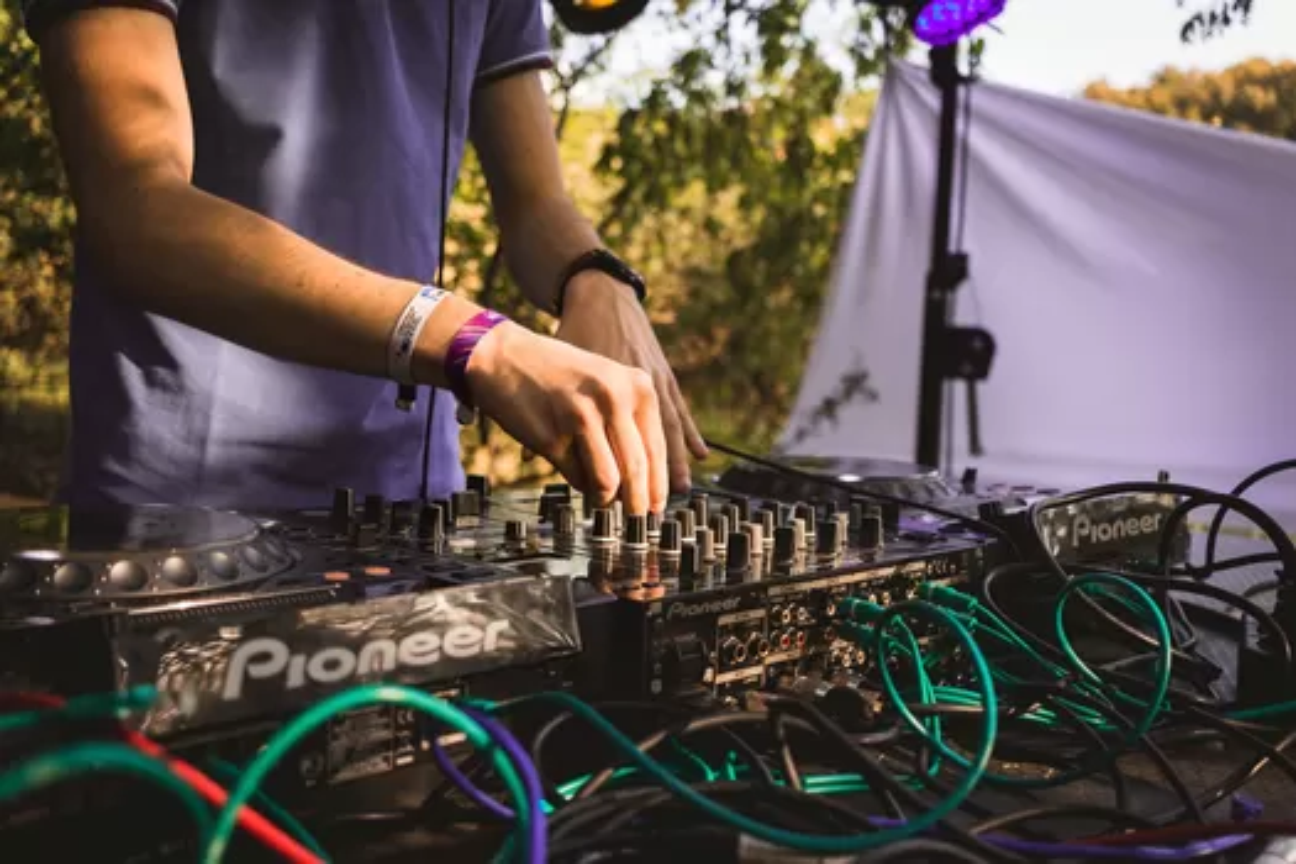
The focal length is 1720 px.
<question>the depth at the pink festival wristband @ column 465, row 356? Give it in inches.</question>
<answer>41.2 in</answer>
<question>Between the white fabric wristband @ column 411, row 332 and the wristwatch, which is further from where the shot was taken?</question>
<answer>the wristwatch</answer>
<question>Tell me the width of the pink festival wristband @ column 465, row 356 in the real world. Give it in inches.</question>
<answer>0.6 in</answer>
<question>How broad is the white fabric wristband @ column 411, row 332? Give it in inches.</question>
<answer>0.6 in</answer>
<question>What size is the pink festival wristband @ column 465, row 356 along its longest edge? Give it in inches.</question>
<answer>2.7 in</answer>
